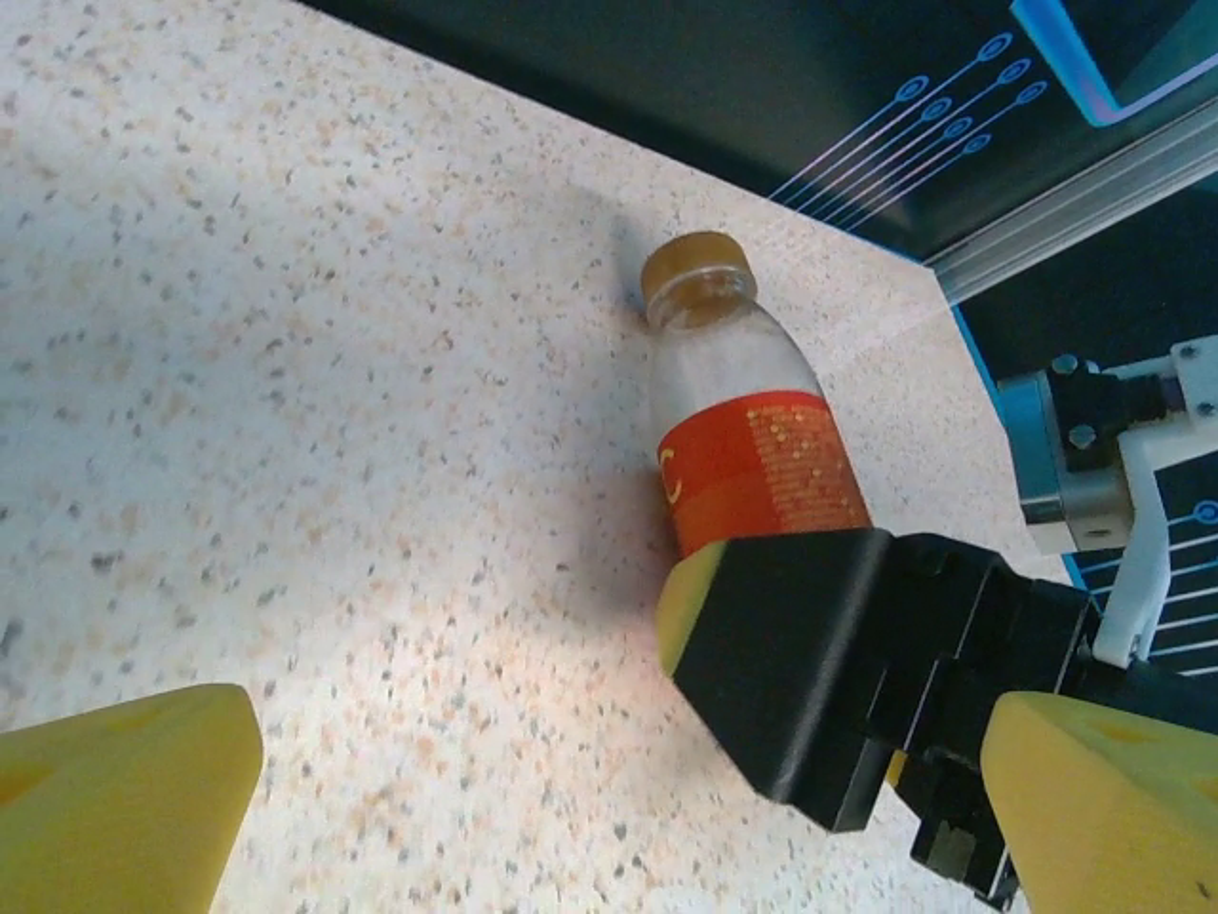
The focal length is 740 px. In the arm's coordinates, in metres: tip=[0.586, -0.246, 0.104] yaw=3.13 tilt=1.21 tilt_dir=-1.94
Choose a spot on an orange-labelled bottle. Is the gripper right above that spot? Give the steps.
Orange-labelled bottle: pixel (752, 446)
Where the gripper would land: (329, 803)
Error right in the picture ≈ 0.082 m
Error up in the picture ≈ 0.099 m
Picture right, in the arm's axes = (cos(yaw), sin(yaw)) = (cos(3.13), sin(3.13)) = (-1.000, 0.012)
Picture up, in the arm's axes = (-sin(yaw), cos(yaw)) = (-0.012, -1.000)
Move = error right * picture right + error up * picture up = 0.082 * (-1.000, 0.012) + 0.099 * (-0.012, -1.000) = (-0.083, -0.098) m
New position = tip + move = (0.586, -0.246) + (-0.083, -0.098) = (0.503, -0.344) m
Distance to move = sqrt((-0.083)^2 + (-0.098)^2) = 0.128 m
Lined up (within 0.02 m)? 0.128 >= 0.02, so no
